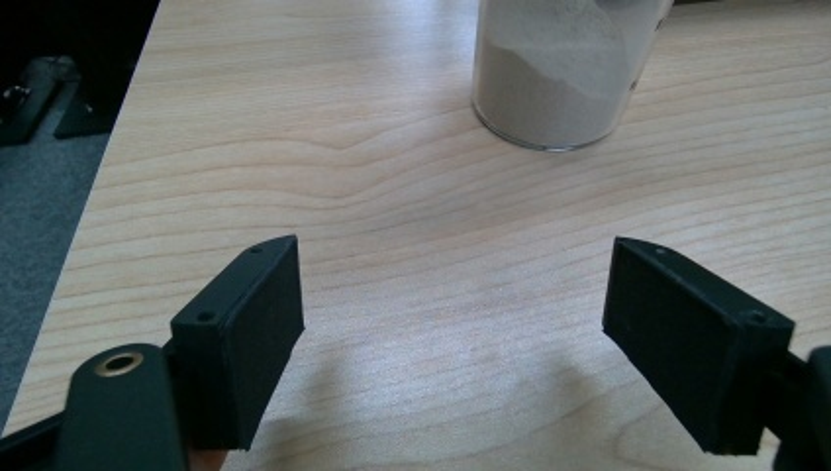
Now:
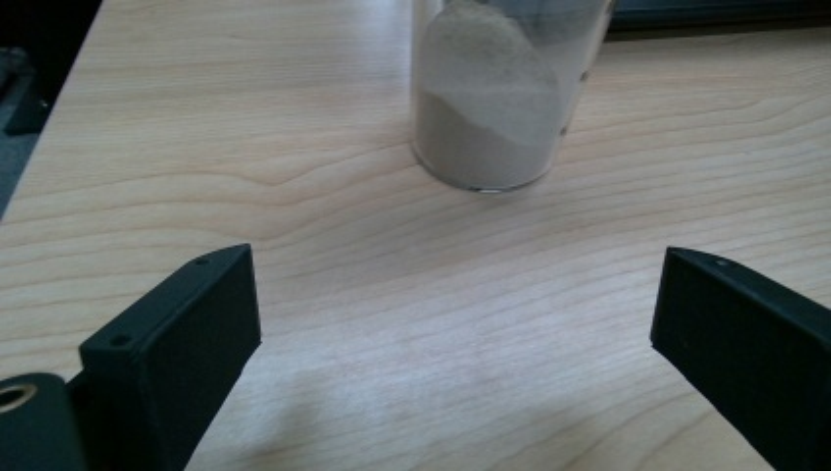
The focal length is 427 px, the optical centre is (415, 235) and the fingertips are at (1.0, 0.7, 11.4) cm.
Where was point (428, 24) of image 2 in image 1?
out of view
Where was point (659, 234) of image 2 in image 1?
[735, 187]
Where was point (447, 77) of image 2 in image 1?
[514, 34]
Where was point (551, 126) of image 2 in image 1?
[619, 83]
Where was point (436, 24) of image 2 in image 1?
out of view
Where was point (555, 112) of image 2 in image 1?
[623, 69]
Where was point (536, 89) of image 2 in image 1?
[602, 46]
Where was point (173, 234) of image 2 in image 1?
[250, 195]
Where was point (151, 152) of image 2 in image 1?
[223, 121]
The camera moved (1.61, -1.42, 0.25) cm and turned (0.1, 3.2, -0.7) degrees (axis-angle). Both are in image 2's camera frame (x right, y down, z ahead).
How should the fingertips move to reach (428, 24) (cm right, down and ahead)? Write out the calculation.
In image 1: out of view, so can't triangulate
Estimated depth ≈ 12.5 cm
Right of the camera = (x - centre x) * depth / focal length = (428 - 415) * 12.5 / 427 = 0.4 cm
Down from the camera = (y - centre y) * depth / focal length = (24 - 235) * 12.5 / 427 = -6.2 cm
From the fingertips = (right, down, depth) - fingertips = (0.4, -6.2, 12.5) - (1.0, 0.7, 11.4) = (-0.6, -6.9, 1.1) cm
Between the fingers? no
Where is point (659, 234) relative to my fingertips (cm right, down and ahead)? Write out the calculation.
In image 1: (735, 187)
Lens distortion: small
Corrected for the turn = (735, 187) rotated by (-0.1, -3.2, 0.7) degrees = (700, 193)
Parallax in x = 700 - 659 = 41 px
Pixels from centre = 700 - 415 = 285 px
Depth = (focal length * move right - pixels from centre * move ahead) / parallax = (427 * 1.61 - 285 * 0.25) / 41 = (687.47 - 71.25) / 41 = 616.22 / 41 = 15.0 cm
Right of the camera = (x - centre x) * depth / focal length = (659 - 415) * 15.0 / 427 = 8.6 cm
Down from the camera = (y - centre y) * depth / focal length = (234 - 235) * 15.0 / 427 = 0.0 cm
From the fingertips = (right, down, depth) - fingertips = (8.6, 0.0, 15.0) - (1.0, 0.7, 11.4) = (7.6, -0.7, 3.6) cm
Between the fingers? no
